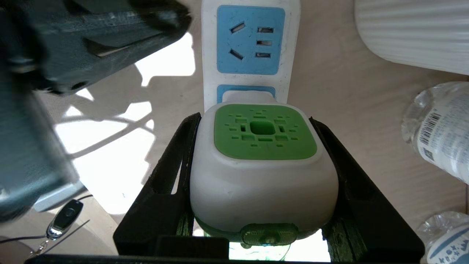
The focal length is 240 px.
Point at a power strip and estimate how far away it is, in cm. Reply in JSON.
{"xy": [251, 44], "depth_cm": 13.1}
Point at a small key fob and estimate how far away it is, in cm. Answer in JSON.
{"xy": [65, 218], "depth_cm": 38.9}
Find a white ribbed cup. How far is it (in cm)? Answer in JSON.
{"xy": [413, 32], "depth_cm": 12.8}
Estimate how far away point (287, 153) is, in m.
0.079
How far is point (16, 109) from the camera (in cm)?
9.2
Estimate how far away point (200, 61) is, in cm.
17.7
